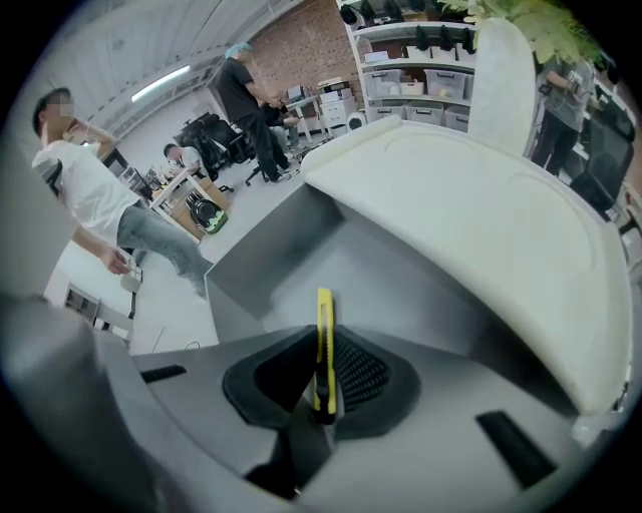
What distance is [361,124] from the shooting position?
164.7cm

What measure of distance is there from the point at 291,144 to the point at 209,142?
135.6cm

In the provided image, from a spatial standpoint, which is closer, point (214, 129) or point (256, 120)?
point (256, 120)

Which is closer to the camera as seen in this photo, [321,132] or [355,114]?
[355,114]

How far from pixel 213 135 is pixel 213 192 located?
79.9cm

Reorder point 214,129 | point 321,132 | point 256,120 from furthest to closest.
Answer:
point 321,132
point 214,129
point 256,120

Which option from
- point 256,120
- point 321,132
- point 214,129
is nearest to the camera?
point 256,120

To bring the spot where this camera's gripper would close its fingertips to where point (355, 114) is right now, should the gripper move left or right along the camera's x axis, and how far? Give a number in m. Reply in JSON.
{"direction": "right", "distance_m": 0.402}

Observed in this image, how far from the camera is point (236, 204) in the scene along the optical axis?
1821 mm

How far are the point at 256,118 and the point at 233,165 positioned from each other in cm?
297.6

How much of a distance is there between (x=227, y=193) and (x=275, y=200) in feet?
4.470

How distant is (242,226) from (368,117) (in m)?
2.105

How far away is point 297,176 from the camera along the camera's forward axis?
68.15 inches

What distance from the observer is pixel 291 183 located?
1662mm

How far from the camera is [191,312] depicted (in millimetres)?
1019

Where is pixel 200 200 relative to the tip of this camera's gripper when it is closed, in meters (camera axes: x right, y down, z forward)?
(-1.448, -0.645, 1.285)

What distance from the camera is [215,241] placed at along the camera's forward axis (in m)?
1.494

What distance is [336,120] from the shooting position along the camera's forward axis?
187.2cm

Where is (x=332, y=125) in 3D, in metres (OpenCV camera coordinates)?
(0.100, -1.996, 1.964)

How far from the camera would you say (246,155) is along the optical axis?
1658 millimetres

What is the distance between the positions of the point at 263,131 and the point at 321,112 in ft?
5.617

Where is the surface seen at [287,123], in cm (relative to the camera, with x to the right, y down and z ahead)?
(-55.1, -182.6, 172.2)

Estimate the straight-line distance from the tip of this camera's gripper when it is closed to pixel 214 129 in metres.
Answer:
2.580

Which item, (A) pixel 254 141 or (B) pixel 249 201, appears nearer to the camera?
(A) pixel 254 141

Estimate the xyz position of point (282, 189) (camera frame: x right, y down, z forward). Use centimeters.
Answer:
(-51.0, -72.6, 164.3)

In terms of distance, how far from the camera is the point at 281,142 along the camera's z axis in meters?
2.003
